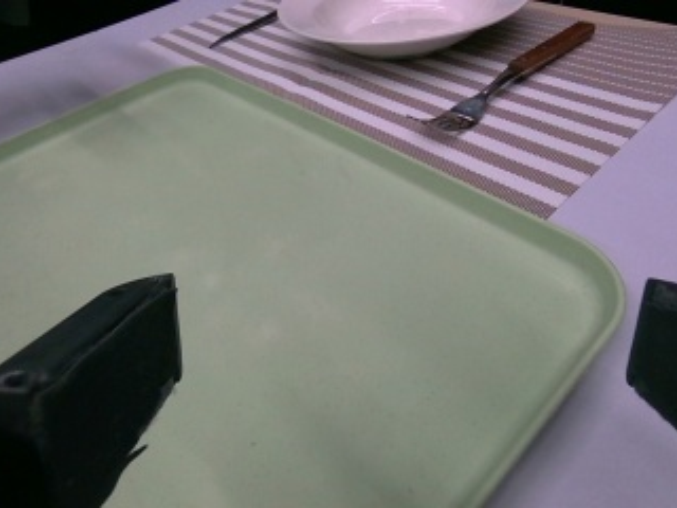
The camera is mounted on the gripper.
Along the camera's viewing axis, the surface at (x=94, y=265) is twenty-five centimetres out.
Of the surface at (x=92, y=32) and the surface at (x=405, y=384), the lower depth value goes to the surface at (x=405, y=384).
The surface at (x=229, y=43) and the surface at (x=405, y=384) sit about thirty-nine centimetres from each other.
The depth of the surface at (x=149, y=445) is seventeen centimetres.
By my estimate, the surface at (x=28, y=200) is thirty centimetres from the camera.
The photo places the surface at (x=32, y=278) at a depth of twenty-five centimetres.
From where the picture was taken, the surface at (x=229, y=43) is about forty-four centimetres away.
